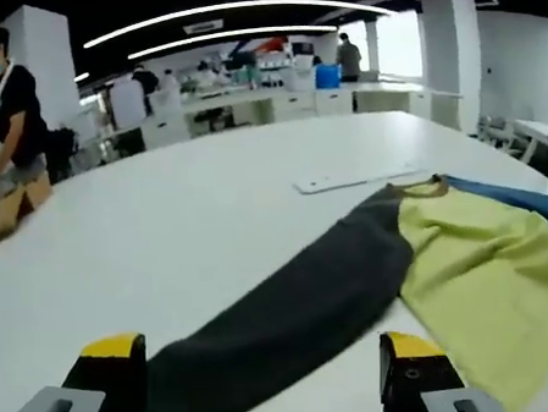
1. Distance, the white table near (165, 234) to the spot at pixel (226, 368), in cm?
It comes to 25.9 centimetres.
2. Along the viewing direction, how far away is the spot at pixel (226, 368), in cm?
Approximately 17.7 centimetres.
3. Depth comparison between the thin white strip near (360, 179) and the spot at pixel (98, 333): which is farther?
The thin white strip near (360, 179), by depth.
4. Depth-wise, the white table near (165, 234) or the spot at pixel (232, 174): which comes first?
The white table near (165, 234), I think.
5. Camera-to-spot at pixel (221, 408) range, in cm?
Looks like 14.8 centimetres.
